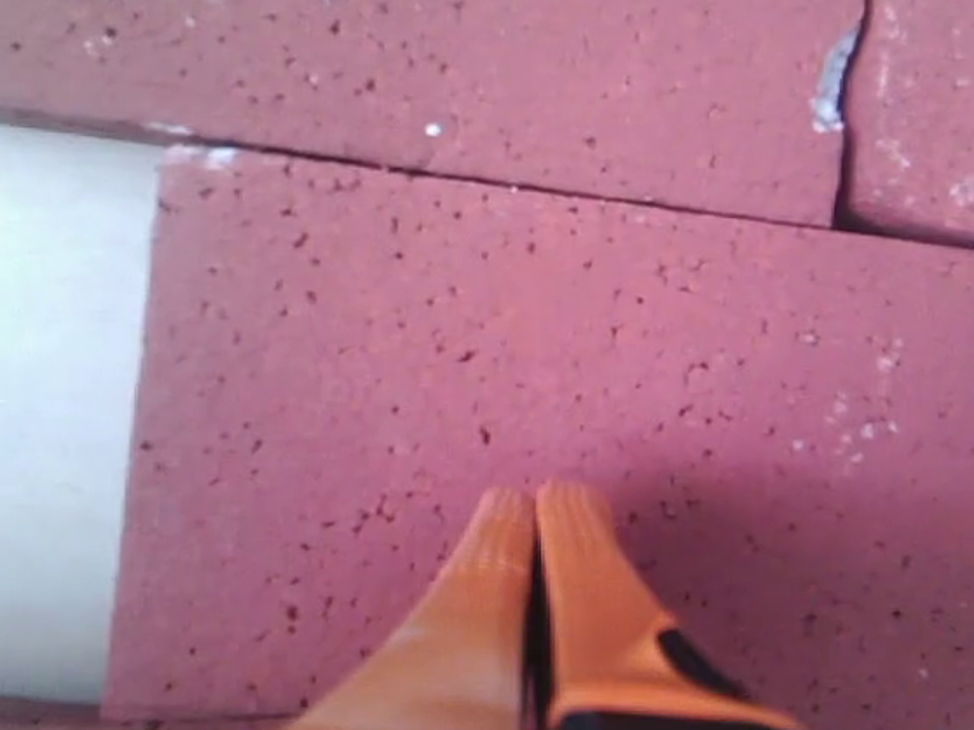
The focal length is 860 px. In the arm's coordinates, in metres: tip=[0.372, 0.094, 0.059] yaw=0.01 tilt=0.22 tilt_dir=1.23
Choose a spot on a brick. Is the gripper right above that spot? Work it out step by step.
Brick: at (838, 428)
Where the gripper would land: (526, 481)
Error right in the image ≈ 0.056 m
Error up in the image ≈ 0.008 m
Image right, in the arm's axes = (cos(yaw), sin(yaw)) = (cos(0.01), sin(0.01)) = (1.000, 0.010)
Image up, in the arm's axes = (-sin(yaw), cos(yaw)) = (-0.010, 1.000)
Move = error right × image right + error up × image up = 0.056 × (1.000, 0.010) + 0.008 × (-0.010, 1.000) = (0.056, 0.009) m
Target = tip + move = (0.372, 0.094) + (0.056, 0.009) = (0.428, 0.103) m
Distance to move = √(0.056² + 0.009²) = 0.057 m
Lined up (within 0.02 m)? 0.057 ≥ 0.02, so no
